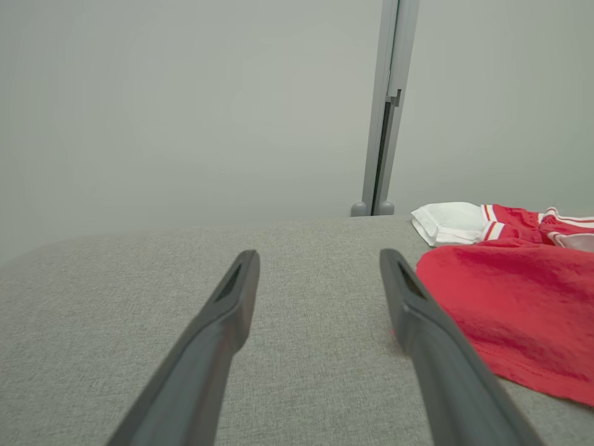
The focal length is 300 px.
When point x=25, y=22 and point x=544, y=132 are compared by camera distance, the farther is point x=544, y=132.
When point x=380, y=22 and point x=336, y=362 are compared by camera distance, the farther is point x=380, y=22.
When point x=356, y=344 and point x=116, y=310 are compared by camera distance, the farther is point x=116, y=310.
Point x=287, y=52 sits 60 cm from the camera.
A straight line from point x=544, y=132 to point x=380, y=22 would be 50 cm long.
From point x=25, y=22 to point x=356, y=344 it is 75 cm.
In the real scene, point x=336, y=362 and point x=287, y=52 are separated by 58 cm, point to point.
